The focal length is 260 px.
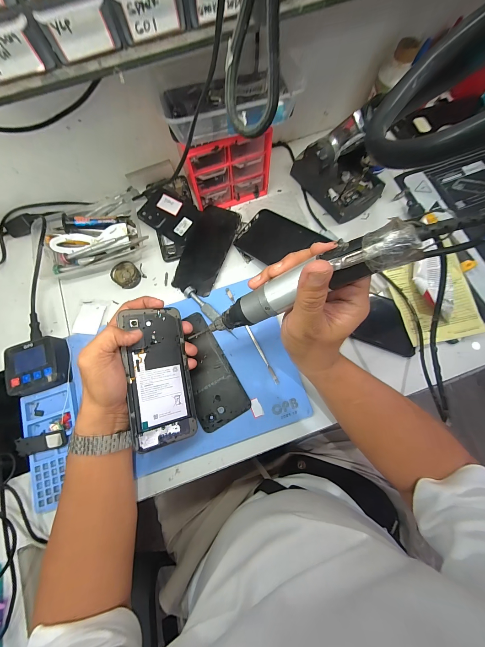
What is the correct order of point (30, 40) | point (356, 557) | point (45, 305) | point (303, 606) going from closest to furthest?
1. point (30, 40)
2. point (303, 606)
3. point (356, 557)
4. point (45, 305)

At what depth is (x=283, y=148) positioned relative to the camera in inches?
18.86

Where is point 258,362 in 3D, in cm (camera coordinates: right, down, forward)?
(2.4, 5.6, 37.2)

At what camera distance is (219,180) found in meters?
0.408

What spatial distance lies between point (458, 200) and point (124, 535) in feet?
2.300

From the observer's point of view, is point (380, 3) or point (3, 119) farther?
point (380, 3)

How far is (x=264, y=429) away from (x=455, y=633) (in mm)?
221

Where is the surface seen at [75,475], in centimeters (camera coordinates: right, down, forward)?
(-17.8, 16.2, 27.4)

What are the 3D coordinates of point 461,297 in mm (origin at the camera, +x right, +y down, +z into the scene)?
(325, -38, 380)

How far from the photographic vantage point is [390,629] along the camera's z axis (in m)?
0.190

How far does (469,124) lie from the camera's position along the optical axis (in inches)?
5.84

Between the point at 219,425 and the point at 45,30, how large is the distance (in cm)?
40.5

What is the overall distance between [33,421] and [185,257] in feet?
1.034

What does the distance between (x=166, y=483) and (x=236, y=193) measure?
17.97 inches

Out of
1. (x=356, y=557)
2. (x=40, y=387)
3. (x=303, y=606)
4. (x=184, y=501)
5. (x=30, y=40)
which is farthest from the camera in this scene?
(x=184, y=501)

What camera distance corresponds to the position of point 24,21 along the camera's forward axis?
181mm

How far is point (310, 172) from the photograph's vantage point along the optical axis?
0.395 metres

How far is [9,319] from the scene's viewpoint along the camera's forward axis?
0.426 m

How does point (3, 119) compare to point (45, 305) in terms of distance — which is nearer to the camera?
point (3, 119)

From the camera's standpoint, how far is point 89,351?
25.6 cm

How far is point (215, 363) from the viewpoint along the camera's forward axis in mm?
371

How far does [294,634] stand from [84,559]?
0.221 metres

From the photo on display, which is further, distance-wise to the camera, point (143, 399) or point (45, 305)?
point (45, 305)
